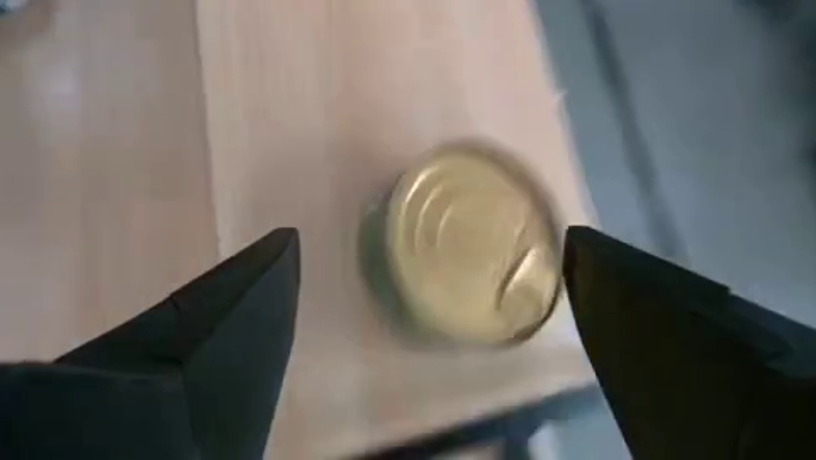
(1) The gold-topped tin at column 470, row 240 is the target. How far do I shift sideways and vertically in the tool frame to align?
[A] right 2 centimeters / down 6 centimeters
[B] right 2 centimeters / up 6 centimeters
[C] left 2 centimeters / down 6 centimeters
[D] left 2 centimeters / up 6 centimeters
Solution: A
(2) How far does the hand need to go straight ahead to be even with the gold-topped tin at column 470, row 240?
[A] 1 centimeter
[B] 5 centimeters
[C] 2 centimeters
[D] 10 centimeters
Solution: D
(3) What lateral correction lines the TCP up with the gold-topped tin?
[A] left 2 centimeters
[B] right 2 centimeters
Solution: B
